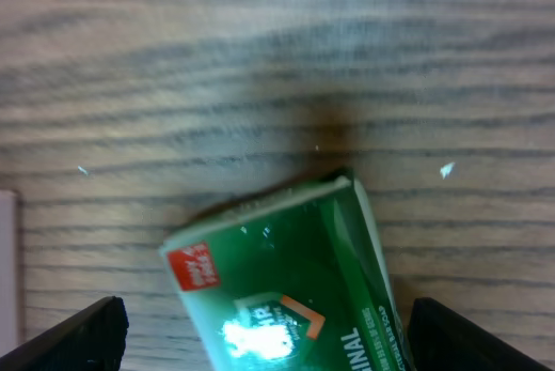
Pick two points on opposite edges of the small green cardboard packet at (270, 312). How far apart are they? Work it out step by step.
Real span ≈ 5.2 cm
Edges: (199, 336), (388, 273)
Span in pixels = √((388 - 199)² + (336 - 273)²) = 199 px
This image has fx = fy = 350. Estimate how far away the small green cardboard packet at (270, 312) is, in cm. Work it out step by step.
Depth = focal length · real span / span in pixels = 350 · 5.2 / 199 = 9.1 cm
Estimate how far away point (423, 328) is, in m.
0.086
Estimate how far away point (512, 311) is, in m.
0.109
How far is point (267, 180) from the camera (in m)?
0.108
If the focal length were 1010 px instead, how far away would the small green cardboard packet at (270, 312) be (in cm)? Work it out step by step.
Depth = focal length · real span / span in pixels = 1010 · 5.2 / 199 = 26.4 cm
